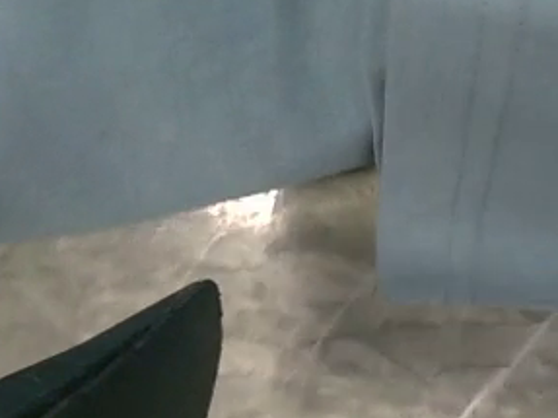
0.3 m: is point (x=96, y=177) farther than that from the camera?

no

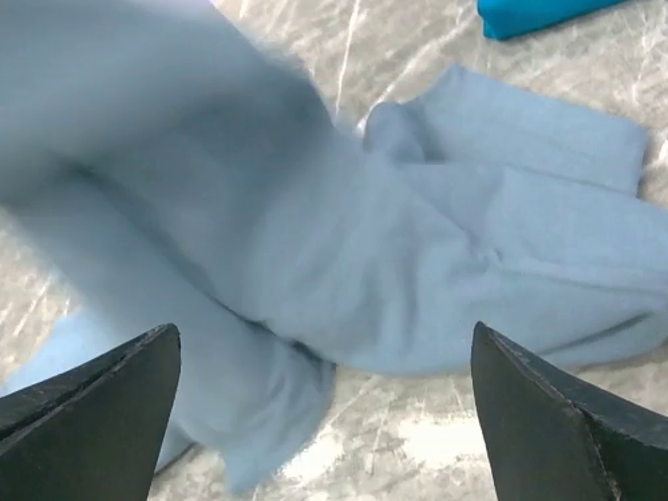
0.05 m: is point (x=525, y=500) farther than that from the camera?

yes

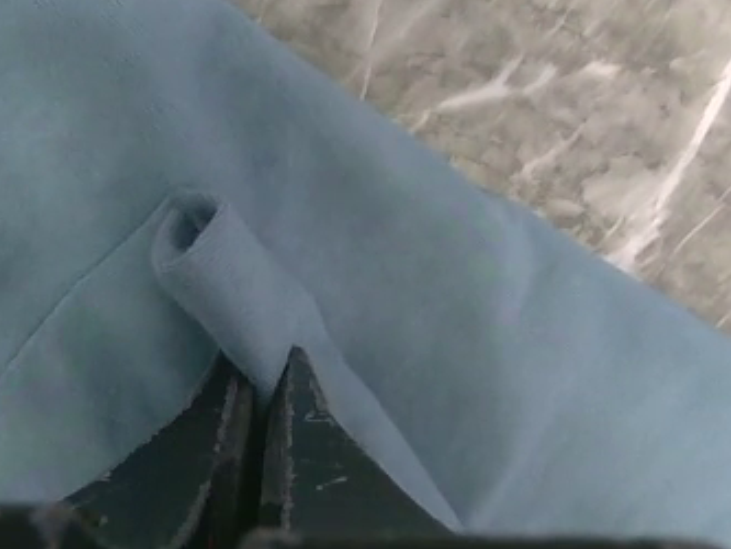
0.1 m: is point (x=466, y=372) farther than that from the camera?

yes

